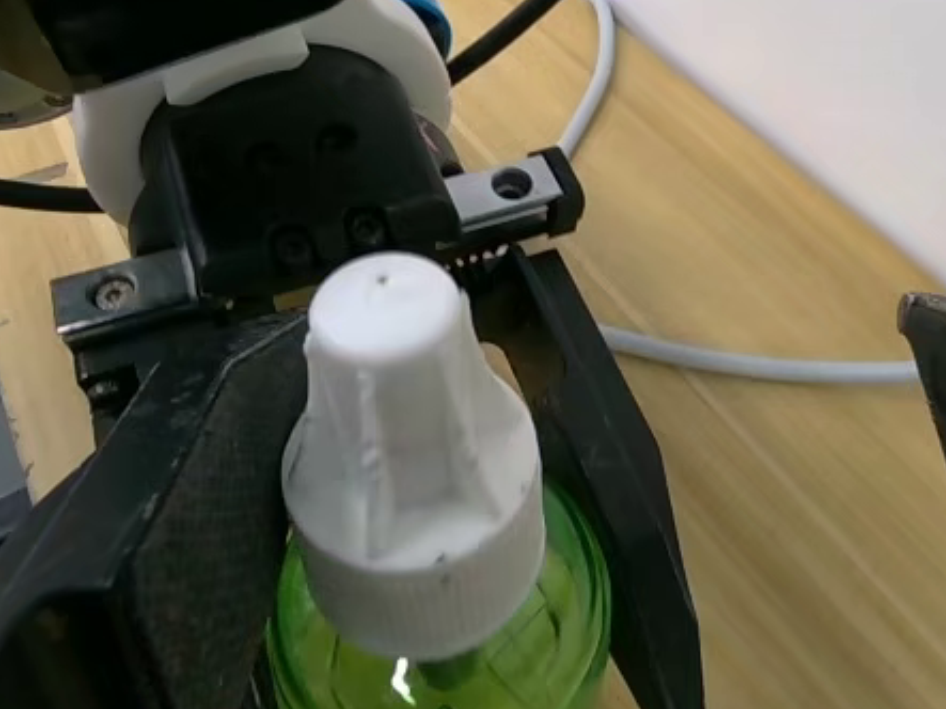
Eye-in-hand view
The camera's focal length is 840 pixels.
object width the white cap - 24 mm.
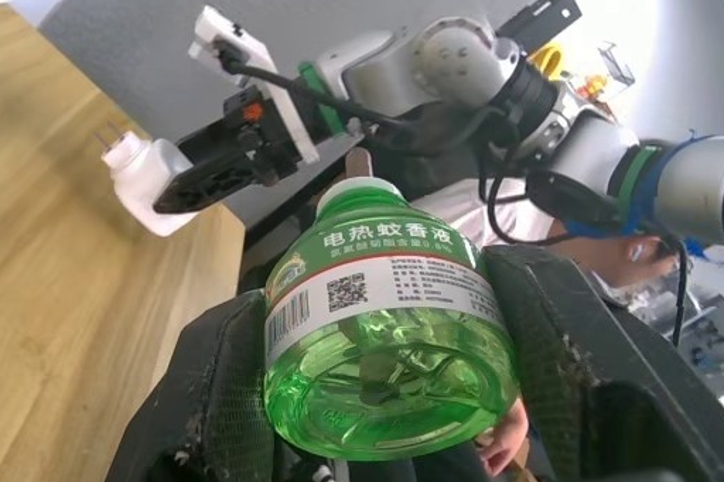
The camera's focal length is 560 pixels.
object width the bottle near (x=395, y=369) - 37 mm.
